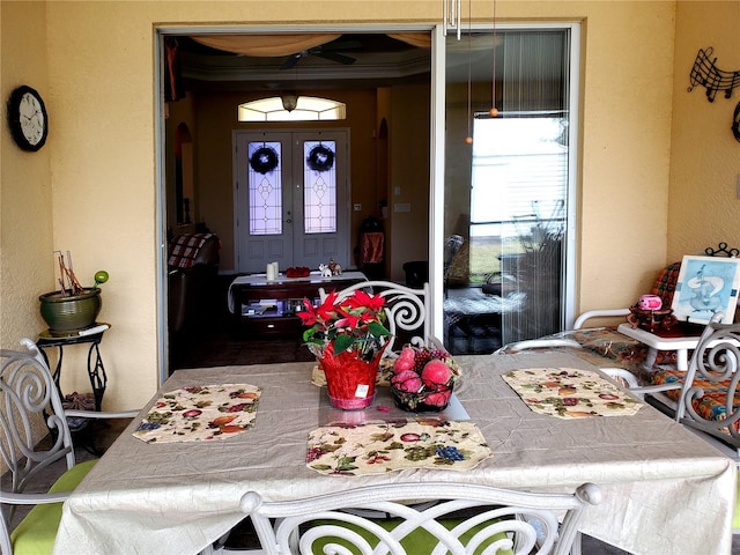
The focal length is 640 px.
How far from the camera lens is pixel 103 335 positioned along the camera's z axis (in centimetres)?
372

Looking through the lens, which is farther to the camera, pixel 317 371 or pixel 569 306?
pixel 569 306

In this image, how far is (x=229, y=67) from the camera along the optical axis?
820 centimetres

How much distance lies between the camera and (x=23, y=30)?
129 inches

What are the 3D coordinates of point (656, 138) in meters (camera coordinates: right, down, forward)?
(1.71, -0.83, 3.85)

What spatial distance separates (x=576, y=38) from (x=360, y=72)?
4613 mm

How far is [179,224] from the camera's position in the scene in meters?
9.01

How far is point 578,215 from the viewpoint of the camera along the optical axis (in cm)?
391

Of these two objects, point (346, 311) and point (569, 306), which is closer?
point (346, 311)

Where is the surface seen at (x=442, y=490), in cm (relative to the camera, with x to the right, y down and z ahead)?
(12, 35, 104)

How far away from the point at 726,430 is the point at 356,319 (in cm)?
141

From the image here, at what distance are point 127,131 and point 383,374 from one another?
7.78 feet

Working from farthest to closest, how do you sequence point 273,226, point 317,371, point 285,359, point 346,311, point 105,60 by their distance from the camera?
1. point 273,226
2. point 285,359
3. point 105,60
4. point 317,371
5. point 346,311

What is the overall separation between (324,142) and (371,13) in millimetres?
6653

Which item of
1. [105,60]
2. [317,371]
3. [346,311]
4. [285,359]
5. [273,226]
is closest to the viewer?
[346,311]

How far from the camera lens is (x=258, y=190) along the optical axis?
10.2 meters

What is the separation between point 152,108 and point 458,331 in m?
2.25

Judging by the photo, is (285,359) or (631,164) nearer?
(631,164)

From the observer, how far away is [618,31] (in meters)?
3.75

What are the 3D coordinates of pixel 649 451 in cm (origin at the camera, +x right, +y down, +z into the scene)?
(65, 40, 149)

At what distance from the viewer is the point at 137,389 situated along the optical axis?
3.76 m

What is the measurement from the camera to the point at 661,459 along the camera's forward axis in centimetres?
145

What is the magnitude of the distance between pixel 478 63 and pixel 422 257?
16.8 feet
